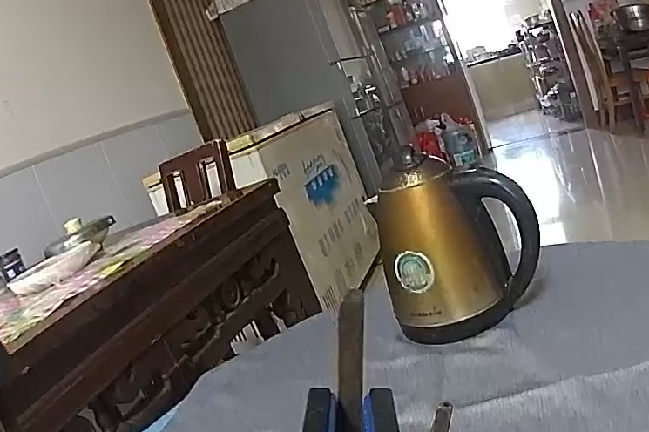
Reply with right or left: which side of the dark wooden sideboard near <122, 350> is the gold electric kettle on in the image?
Options: left | right

right

Ignoring left and right, is the gold electric kettle up or down from the dark wooden sideboard near <122, 350> in the picture?
Options: down | up

up

Would you say the gold electric kettle is narrower than 40 cm?
Options: No | Yes

Yes

